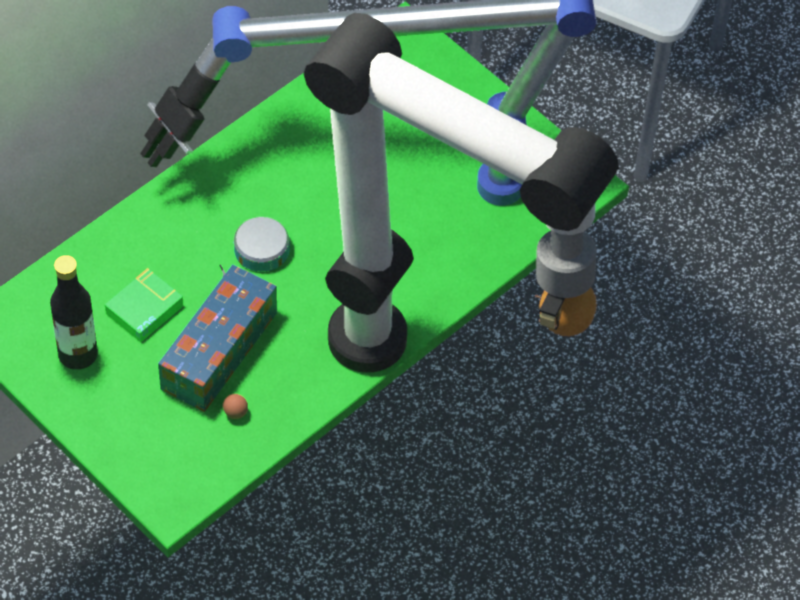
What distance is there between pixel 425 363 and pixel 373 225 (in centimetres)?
130.0

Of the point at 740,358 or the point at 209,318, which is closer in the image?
the point at 209,318

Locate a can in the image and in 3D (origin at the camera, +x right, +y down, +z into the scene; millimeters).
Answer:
(261, 244), at (-211, -84, 3872)

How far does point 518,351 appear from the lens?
4830 mm

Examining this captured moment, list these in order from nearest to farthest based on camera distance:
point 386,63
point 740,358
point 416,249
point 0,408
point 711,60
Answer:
point 386,63, point 416,249, point 0,408, point 740,358, point 711,60

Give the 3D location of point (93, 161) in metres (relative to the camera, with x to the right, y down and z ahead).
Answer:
(-0.507, -0.229, 4.210)

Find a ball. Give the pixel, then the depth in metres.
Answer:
(235, 406), 3.711 metres

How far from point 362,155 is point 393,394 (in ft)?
4.639

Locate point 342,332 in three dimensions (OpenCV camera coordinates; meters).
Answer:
(-0.086, 0.048, 3.788)

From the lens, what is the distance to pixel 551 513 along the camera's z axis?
4.636 meters

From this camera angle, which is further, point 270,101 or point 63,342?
point 270,101

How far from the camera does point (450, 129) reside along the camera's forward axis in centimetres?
325.0

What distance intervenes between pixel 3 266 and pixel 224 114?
1.593ft

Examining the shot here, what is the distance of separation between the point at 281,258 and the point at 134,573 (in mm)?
915

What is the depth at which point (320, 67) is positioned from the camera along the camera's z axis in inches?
128.48

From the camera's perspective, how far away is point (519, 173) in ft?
10.626

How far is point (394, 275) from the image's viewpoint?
11.941 feet

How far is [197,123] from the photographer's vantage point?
3.806 m

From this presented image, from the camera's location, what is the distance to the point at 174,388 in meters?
3.737
